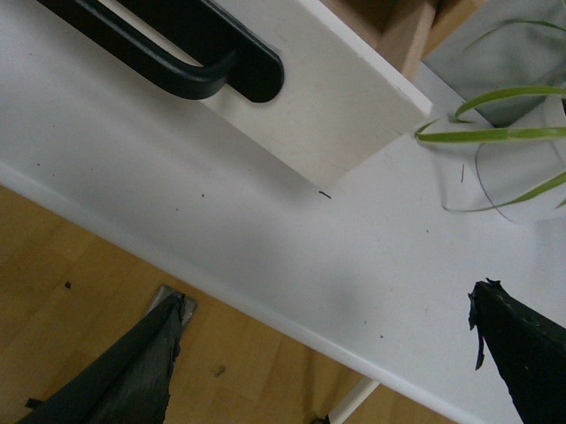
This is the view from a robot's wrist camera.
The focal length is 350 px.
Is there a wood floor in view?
Yes.

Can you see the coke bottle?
No.

